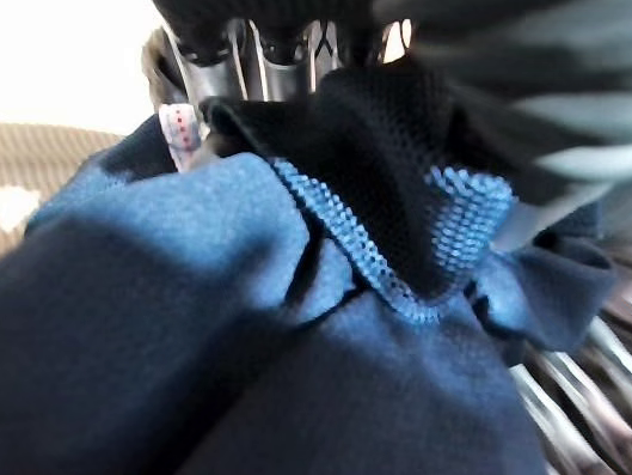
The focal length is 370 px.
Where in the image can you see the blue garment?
[274,329]

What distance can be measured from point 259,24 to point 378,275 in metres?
0.056

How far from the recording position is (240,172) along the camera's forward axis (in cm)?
6.2

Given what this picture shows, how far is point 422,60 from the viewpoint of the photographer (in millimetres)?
61

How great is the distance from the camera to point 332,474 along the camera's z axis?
0.162 feet

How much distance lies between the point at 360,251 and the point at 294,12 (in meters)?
0.048

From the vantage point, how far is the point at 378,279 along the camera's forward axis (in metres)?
0.066

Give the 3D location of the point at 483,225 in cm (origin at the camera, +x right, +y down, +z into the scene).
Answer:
(2.9, -0.2, 6.7)

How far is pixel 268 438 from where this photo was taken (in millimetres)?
52

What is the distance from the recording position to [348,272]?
6.5cm

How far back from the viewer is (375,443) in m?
0.055

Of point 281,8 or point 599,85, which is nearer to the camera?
point 599,85

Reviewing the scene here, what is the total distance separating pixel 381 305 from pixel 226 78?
72 mm

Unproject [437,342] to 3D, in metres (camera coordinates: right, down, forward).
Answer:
(0.022, 0.019, 0.067)

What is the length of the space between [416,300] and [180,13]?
0.242 ft

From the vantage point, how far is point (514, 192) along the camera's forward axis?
0.068m
